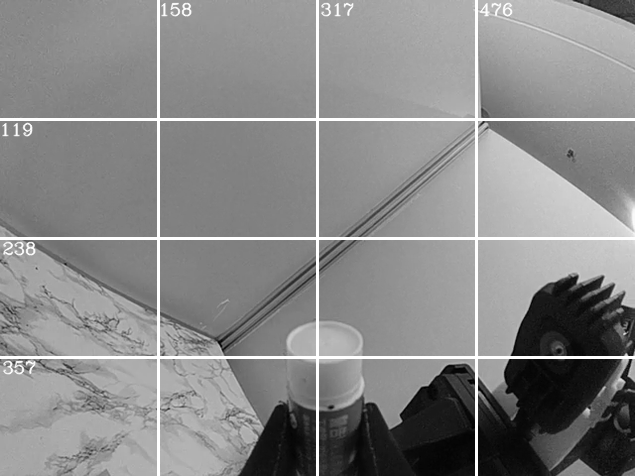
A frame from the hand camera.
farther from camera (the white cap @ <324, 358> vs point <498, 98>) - point <498, 98>
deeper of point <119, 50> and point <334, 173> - point <334, 173>
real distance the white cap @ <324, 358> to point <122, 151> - 47.8 cm
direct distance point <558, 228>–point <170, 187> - 81.9 cm
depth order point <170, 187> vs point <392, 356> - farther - point <392, 356>
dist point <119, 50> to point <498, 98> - 229.1 cm
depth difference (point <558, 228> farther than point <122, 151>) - 24.7 cm
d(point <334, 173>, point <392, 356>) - 40.6 cm
